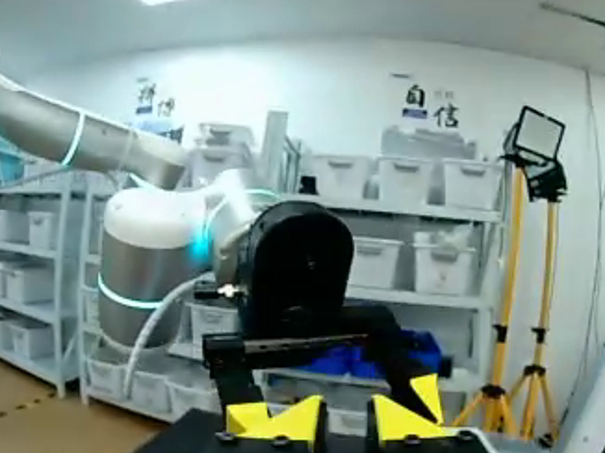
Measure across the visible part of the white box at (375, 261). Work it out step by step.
Real size: about 24.0 cm
Opposite edges: (372, 287), (378, 237)
Size in the image = sqrt((378 - 372)^2 + (287 - 237)^2) = 50 px
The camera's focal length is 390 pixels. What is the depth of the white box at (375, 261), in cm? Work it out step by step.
Distance from the camera = focal length * real size / size in the image = 390 * 24.0 / 50 = 187.2 cm
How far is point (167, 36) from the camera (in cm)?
242.0
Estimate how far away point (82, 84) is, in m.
2.634
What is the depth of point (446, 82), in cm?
236.1
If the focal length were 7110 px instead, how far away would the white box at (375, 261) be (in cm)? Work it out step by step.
Distance from the camera = focal length * real size / size in the image = 7110 * 24.0 / 50 = 3412.8 cm
